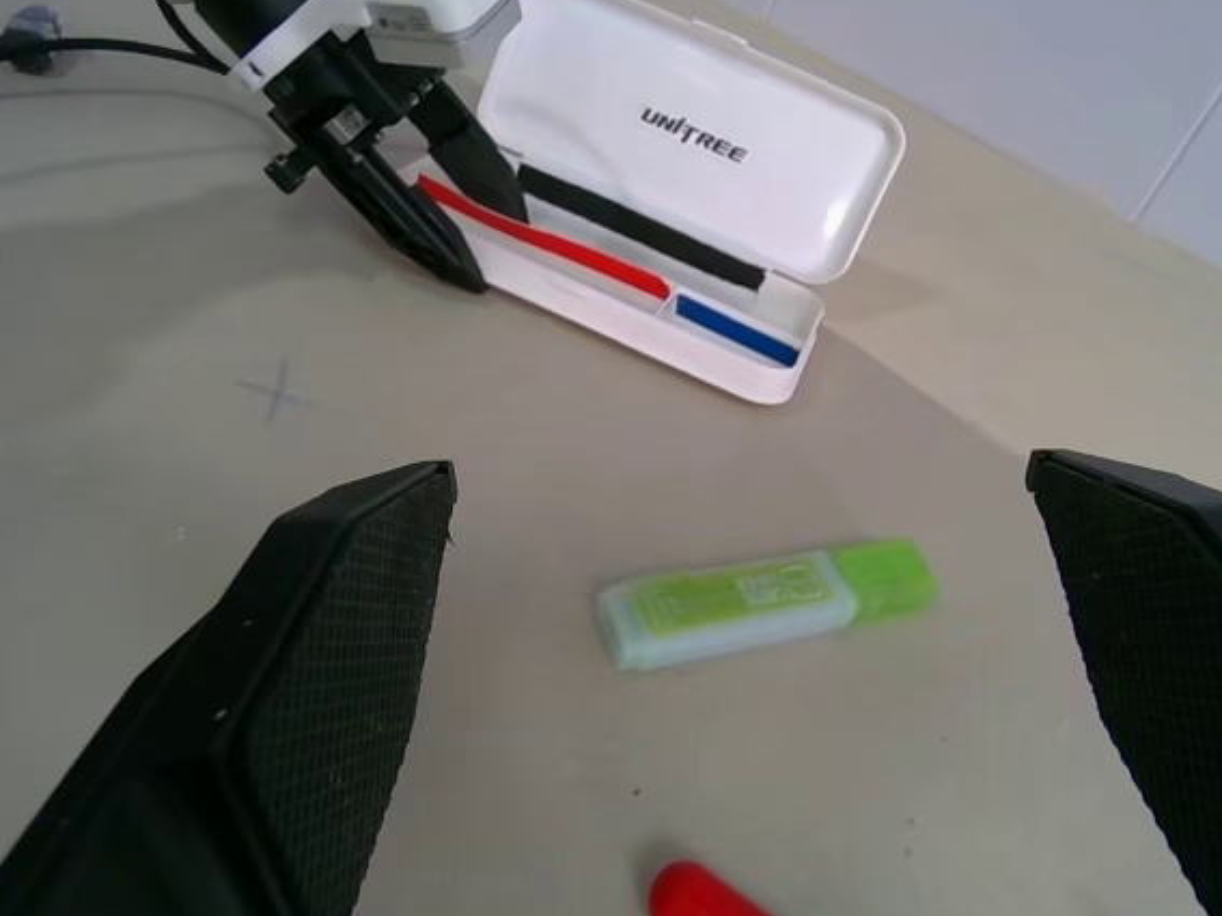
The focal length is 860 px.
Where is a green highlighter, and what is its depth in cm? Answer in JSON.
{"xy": [686, 615], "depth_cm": 25.6}
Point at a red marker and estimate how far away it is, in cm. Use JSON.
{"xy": [692, 904], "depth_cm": 19.6}
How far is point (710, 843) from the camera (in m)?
0.215
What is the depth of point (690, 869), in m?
0.204
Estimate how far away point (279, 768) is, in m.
0.059
